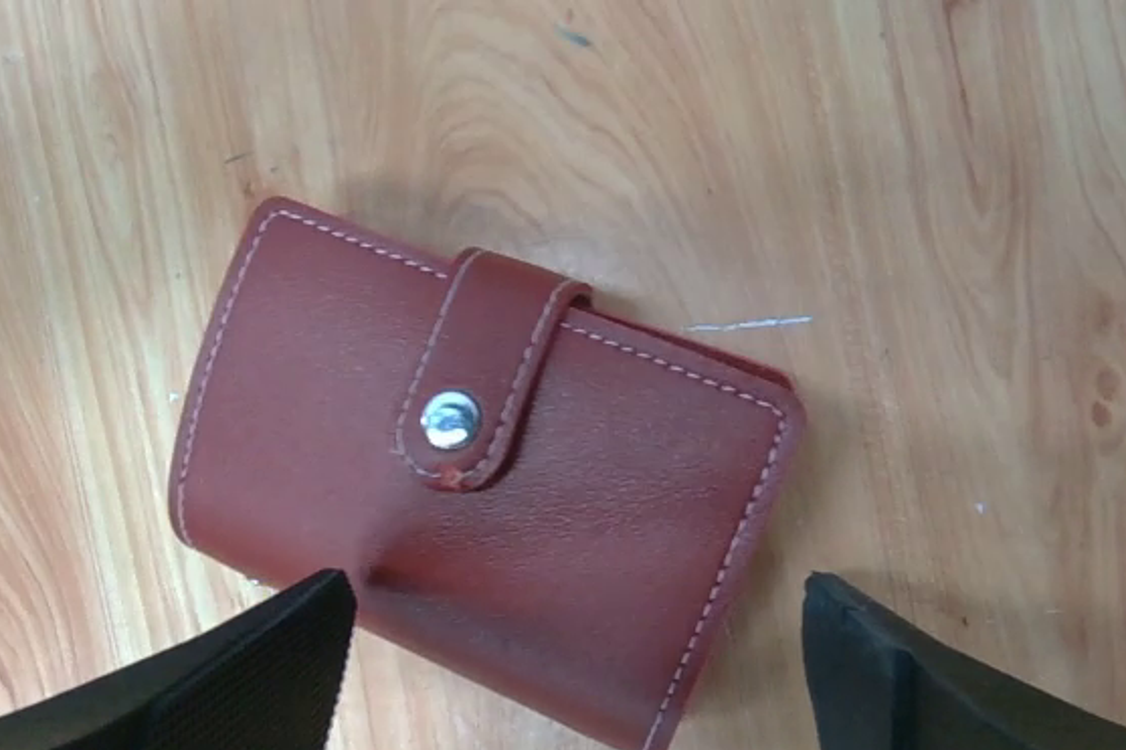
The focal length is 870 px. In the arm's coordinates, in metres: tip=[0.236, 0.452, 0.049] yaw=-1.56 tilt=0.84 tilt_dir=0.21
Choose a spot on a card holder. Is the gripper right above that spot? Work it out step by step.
Card holder: pixel (480, 476)
Going straight down, the gripper lands at: (575, 594)
Offset right in the image ≈ -0.014 m
Offset up in the image ≈ 0.020 m
Image right, in the arm's axes = (cos(yaw), sin(yaw)) = (cos(-1.56), sin(-1.56)) = (0.011, -1.000)
Image up, in the arm's axes = (-sin(yaw), cos(yaw)) = (1.000, 0.011)
Move = offset right · image right + offset up · image up = -0.014 · (0.011, -1.000) + 0.020 · (1.000, 0.011) = (0.020, 0.014) m
Goal = tip + move = (0.236, 0.452) + (0.020, 0.014) = (0.256, 0.466) m
Length of the move = √(0.020² + 0.014²) = 0.024 m
Lined up (within 0.02 m)? 0.024 ≥ 0.02, so no
